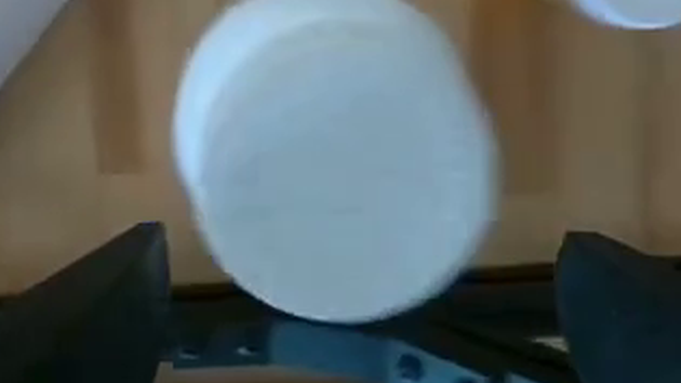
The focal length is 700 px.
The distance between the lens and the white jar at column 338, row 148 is 10.9 cm.
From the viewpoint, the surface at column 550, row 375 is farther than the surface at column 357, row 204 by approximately 7.1 cm.
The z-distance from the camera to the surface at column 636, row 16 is 16.9 cm.
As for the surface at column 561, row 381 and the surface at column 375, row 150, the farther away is the surface at column 561, row 381.
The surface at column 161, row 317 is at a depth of 10.3 cm.
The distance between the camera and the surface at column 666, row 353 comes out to 8.3 cm.
